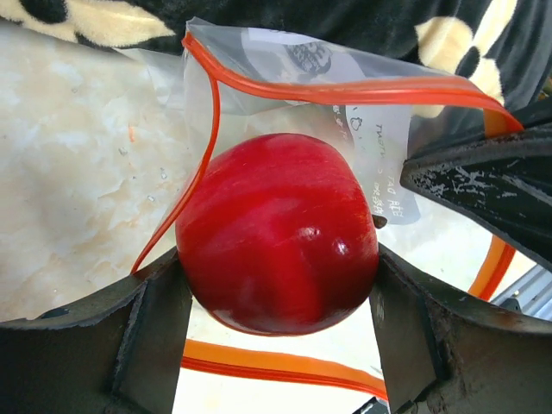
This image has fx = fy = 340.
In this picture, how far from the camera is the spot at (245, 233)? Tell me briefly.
Maybe 10.2 cm.
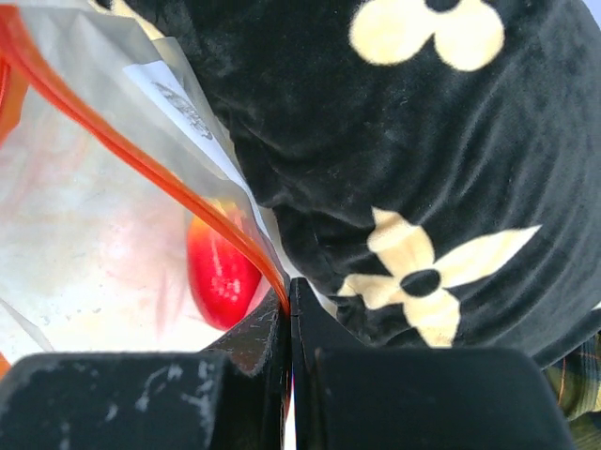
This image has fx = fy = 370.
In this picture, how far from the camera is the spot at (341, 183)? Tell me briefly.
Maybe 27.0 cm.
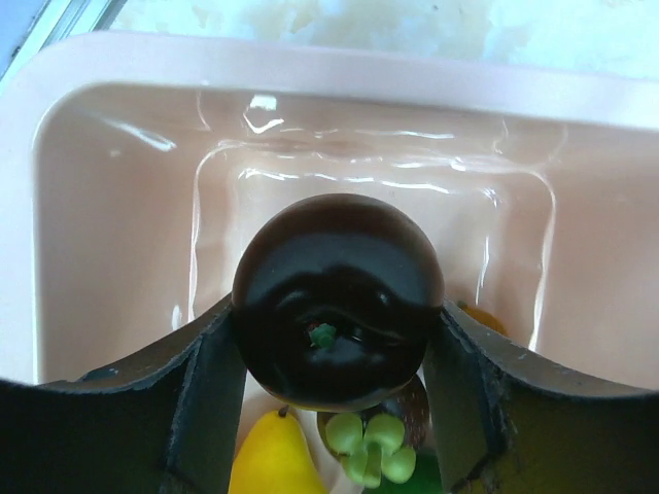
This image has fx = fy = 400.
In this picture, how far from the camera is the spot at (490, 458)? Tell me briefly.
Maybe 7.8 cm.
